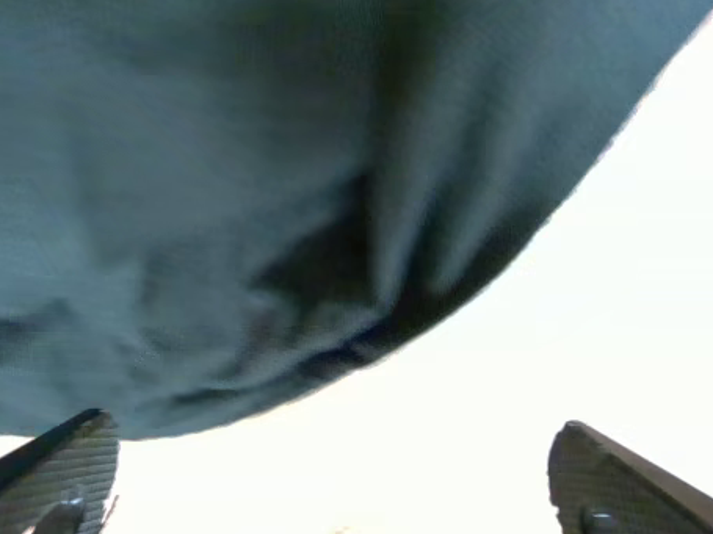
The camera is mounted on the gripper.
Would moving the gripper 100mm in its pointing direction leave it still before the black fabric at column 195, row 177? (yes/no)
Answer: no
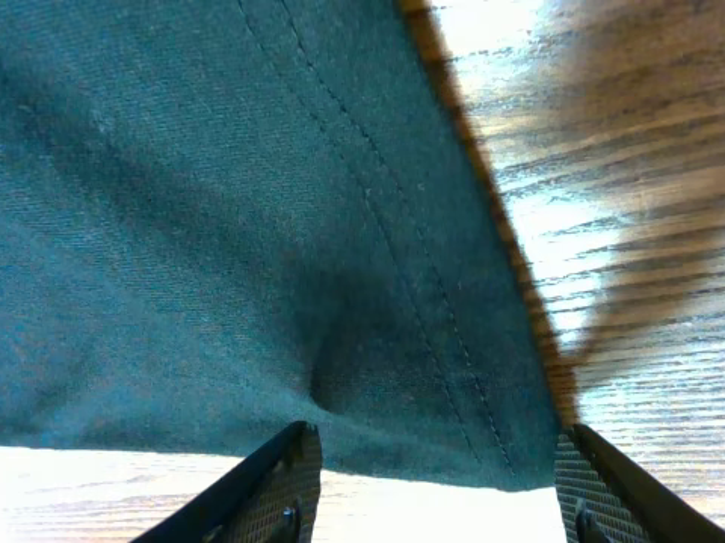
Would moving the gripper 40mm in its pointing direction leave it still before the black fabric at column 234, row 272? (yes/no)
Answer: no
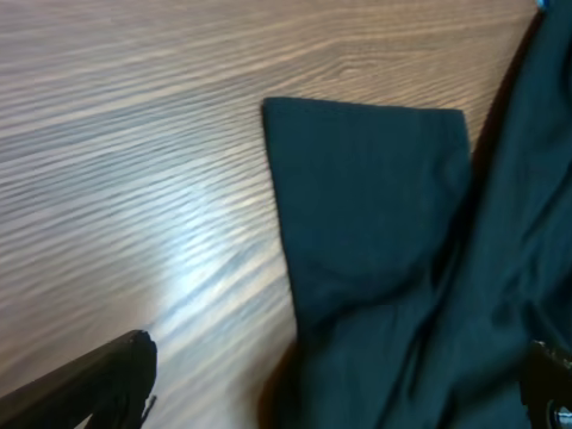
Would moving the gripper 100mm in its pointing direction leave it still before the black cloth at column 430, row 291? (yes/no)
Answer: yes
